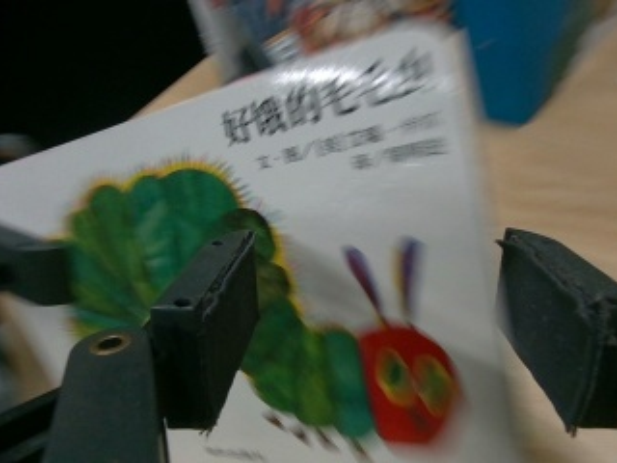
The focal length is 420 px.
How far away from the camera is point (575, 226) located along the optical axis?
0.17 metres

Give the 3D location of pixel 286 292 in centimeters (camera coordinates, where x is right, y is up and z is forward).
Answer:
(-0.7, -1.9, 13.2)

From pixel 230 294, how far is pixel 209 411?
0.02 metres

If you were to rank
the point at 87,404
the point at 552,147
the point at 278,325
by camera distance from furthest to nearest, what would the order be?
the point at 552,147 → the point at 278,325 → the point at 87,404

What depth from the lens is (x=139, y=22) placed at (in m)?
0.88

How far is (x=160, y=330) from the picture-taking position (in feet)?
0.23

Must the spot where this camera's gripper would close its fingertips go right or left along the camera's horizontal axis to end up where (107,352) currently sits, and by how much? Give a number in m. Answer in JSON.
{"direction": "left", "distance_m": 0.049}

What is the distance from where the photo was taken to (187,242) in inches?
5.83

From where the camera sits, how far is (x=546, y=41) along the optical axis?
20.1 centimetres

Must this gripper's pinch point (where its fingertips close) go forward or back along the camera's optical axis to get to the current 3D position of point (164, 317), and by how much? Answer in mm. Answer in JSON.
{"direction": "back", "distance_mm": 42}

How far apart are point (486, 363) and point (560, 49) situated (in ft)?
0.63

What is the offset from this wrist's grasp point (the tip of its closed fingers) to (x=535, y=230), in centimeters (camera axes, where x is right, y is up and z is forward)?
(8.1, 0.7, 6.3)

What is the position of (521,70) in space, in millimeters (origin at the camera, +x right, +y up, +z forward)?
(104, 79, 196)

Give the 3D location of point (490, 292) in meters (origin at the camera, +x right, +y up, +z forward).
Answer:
(0.039, -0.013, 0.088)

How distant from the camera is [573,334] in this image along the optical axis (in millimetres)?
65

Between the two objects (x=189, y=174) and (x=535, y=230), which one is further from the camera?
(x=535, y=230)

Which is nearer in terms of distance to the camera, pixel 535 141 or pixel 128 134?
pixel 128 134

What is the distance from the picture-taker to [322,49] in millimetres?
303

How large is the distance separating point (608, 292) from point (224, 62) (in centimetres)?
31.3

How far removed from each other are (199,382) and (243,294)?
0.078 ft

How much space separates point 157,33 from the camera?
2.942 ft

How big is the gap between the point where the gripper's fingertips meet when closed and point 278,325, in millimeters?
44

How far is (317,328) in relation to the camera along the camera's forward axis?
130 mm

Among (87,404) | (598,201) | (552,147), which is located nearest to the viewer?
(87,404)

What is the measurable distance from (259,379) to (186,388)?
77 millimetres

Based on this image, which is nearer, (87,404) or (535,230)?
(87,404)
